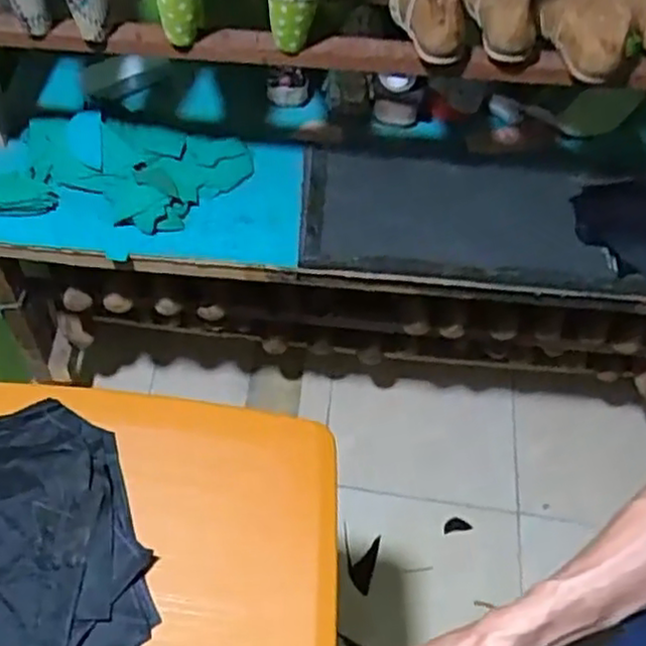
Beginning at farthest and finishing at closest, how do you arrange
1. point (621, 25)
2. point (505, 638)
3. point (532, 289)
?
point (532, 289)
point (621, 25)
point (505, 638)

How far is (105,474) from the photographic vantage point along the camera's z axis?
27.03 inches

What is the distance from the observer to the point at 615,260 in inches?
42.48

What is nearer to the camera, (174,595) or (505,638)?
(505,638)

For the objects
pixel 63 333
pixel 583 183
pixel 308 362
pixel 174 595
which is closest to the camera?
pixel 174 595

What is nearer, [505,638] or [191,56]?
[505,638]

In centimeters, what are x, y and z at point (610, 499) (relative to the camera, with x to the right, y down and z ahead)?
(60.2, 37.7, 156.0)

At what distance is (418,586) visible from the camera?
1399mm

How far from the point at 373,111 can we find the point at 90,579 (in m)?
0.869

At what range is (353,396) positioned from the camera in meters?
1.622

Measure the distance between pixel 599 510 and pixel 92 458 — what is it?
1.203 meters

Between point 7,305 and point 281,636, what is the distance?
32.08 inches

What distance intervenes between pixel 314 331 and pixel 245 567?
749 mm

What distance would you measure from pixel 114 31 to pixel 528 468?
122.0cm

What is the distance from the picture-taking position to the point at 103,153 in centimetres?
104.7

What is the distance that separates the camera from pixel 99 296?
1.266 m

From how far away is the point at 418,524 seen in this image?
4.851ft

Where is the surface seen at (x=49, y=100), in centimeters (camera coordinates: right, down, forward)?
(-44.2, -35.9, 112.3)

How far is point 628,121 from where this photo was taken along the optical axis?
4.154ft

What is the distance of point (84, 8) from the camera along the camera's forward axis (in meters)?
0.823

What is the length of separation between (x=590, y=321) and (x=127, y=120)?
826 mm

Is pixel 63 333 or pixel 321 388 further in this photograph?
pixel 321 388

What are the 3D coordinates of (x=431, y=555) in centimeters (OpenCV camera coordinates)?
(21.7, 47.2, 143.7)
